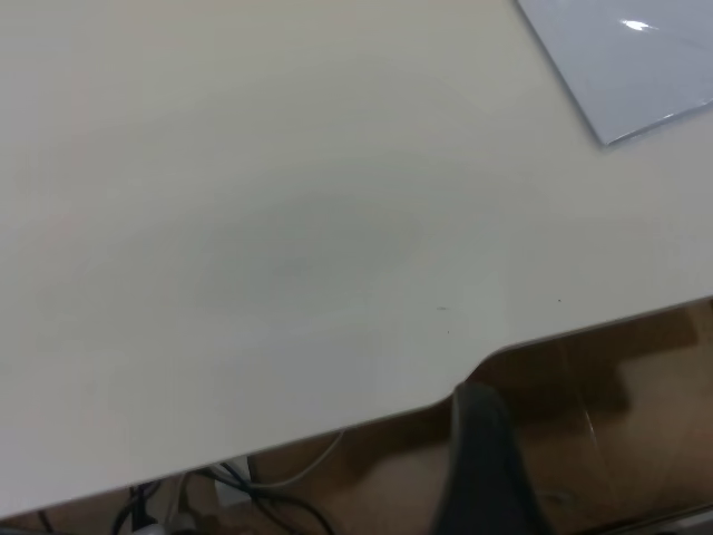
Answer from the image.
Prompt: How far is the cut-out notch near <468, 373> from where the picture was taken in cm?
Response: 45.1cm

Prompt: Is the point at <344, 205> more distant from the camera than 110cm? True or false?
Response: false

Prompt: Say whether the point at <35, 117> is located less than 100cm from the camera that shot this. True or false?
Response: true

